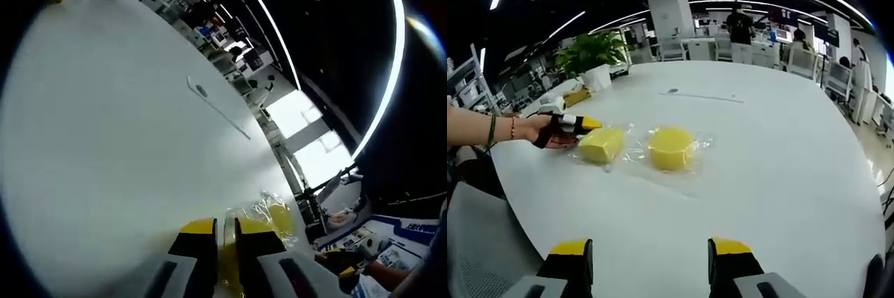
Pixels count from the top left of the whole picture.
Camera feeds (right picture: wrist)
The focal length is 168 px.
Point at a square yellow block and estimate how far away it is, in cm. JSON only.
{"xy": [600, 145], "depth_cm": 32.4}
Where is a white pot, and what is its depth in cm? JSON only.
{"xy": [598, 79], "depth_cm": 73.6}
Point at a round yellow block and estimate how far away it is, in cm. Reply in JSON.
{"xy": [670, 149], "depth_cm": 27.5}
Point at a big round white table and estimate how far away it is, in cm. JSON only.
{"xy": [776, 177], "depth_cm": 22.1}
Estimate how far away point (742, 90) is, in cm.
47.2
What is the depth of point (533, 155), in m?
0.473
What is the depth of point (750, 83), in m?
0.514
